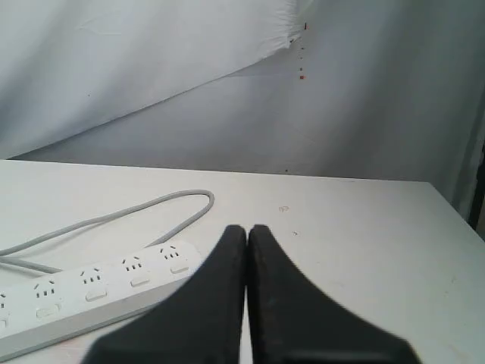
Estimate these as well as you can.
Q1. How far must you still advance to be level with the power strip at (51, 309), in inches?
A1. The gripper's remaining advance to be level with the power strip at (51, 309) is 6.9 inches.

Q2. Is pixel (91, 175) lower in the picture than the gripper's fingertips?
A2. No.

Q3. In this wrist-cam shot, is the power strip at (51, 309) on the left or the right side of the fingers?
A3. To center on the power strip at (51, 309), the arm must translate left.

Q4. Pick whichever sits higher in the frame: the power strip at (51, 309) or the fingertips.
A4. In the frame, the fingertips appear higher than the power strip at (51, 309).

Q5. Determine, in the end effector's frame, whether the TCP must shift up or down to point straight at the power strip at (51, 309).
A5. For pointing at the power strip at (51, 309), the required vertical shift in the gripper's frame is down.

